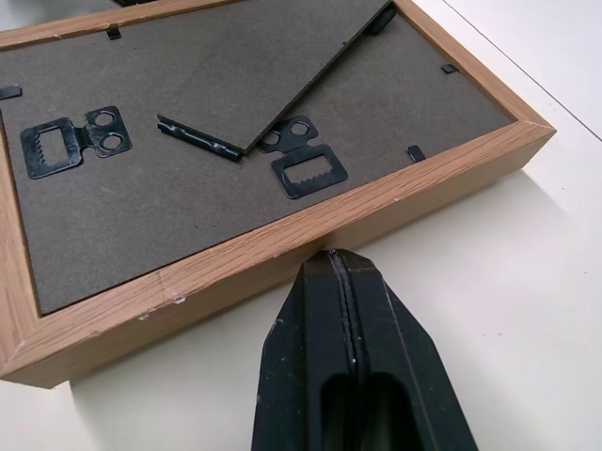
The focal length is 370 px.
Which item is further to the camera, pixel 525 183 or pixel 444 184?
pixel 525 183

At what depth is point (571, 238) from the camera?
131 millimetres

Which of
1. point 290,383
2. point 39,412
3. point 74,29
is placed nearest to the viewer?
point 290,383

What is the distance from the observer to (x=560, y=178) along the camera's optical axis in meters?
0.146

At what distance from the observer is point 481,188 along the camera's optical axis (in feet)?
0.465

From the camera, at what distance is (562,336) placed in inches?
4.40

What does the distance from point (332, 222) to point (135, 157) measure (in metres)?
0.057

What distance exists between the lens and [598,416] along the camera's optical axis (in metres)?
0.101

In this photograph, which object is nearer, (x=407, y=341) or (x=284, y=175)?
(x=407, y=341)

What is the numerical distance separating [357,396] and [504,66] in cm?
19.4

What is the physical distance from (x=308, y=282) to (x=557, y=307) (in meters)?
0.092

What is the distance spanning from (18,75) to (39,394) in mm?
99

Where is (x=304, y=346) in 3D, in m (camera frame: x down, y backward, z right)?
(0.020, -0.062, 0.001)

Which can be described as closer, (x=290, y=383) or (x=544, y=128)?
(x=290, y=383)

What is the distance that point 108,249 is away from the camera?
87 millimetres

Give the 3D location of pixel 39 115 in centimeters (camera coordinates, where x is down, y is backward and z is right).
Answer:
(-3.3, -10.9, -7.7)

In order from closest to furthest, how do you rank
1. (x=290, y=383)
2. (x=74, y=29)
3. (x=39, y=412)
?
(x=290, y=383) → (x=39, y=412) → (x=74, y=29)

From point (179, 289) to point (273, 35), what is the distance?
0.103m

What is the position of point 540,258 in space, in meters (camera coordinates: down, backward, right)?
(0.012, -0.126, 0.084)

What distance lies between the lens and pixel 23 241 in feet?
0.286

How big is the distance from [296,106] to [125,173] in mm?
57

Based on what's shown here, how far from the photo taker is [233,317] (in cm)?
10.6

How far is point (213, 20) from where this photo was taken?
14.3 centimetres
